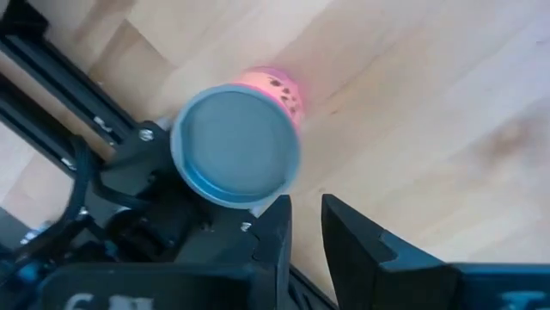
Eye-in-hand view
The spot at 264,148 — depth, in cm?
around 14.1 cm

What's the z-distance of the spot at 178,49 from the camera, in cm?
around 20.3 cm

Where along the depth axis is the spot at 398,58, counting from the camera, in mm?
around 187 mm

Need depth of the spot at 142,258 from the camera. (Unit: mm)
around 174 mm

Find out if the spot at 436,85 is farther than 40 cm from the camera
no

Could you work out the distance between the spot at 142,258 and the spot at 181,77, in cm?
around 13.1 cm

